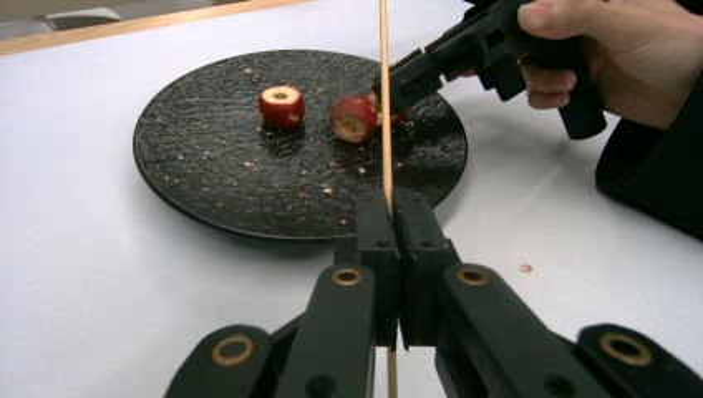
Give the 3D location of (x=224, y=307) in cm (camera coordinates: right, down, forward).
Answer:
(-5.8, 4.9, 16.3)

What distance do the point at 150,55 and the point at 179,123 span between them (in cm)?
14.7

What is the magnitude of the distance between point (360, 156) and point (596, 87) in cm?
16.3

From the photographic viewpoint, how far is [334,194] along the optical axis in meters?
0.20

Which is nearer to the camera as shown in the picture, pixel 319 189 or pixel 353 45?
pixel 319 189

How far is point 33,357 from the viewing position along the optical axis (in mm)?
141

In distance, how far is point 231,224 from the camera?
168 mm

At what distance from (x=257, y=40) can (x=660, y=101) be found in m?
0.34

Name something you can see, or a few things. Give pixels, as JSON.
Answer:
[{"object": "thin wooden skewer", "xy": [385, 100]}]

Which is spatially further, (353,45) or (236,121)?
(353,45)

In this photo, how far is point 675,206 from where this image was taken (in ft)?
0.71

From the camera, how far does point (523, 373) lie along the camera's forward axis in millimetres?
47

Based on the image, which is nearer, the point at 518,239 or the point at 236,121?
the point at 518,239

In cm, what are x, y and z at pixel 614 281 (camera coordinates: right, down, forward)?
(14.1, 4.4, 19.1)

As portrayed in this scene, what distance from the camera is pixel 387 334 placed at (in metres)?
0.08

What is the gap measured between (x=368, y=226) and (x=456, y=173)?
0.450ft

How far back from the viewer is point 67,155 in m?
0.23

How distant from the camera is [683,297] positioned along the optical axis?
0.19 meters
